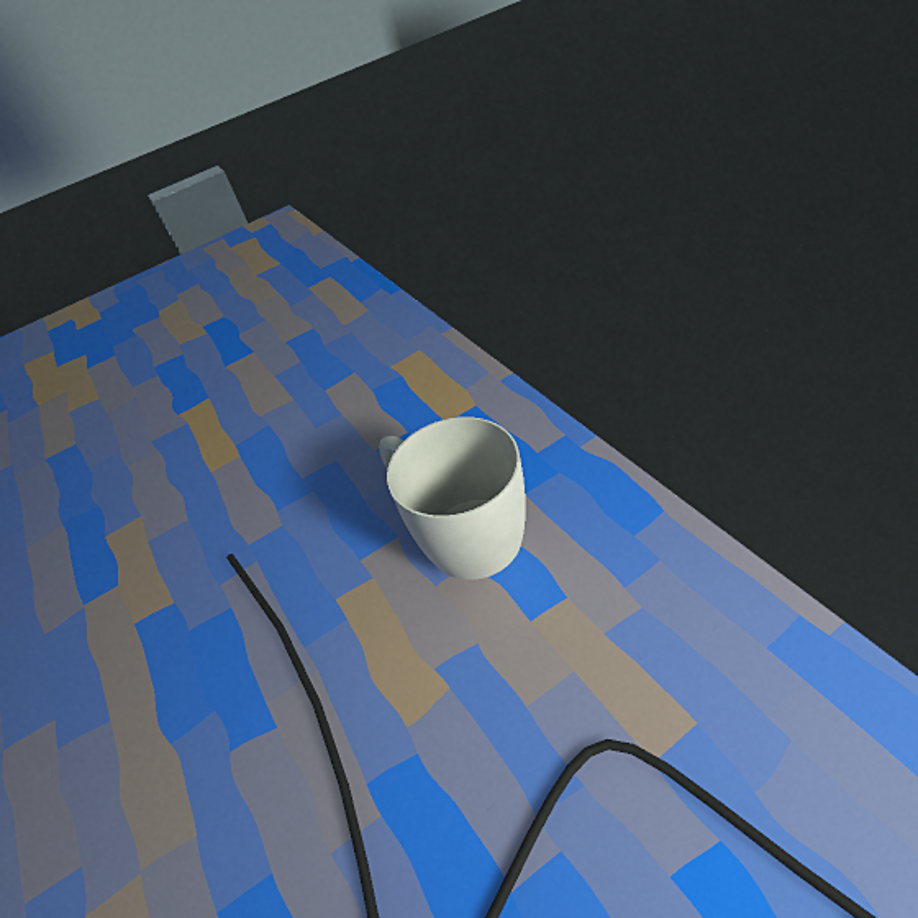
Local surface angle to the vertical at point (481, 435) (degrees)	1 degree
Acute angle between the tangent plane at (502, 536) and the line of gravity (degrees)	5 degrees
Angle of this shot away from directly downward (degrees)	45 degrees
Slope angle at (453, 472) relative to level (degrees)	83 degrees
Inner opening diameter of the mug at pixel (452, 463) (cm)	8.4 cm
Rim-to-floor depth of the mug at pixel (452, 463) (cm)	7.8 cm
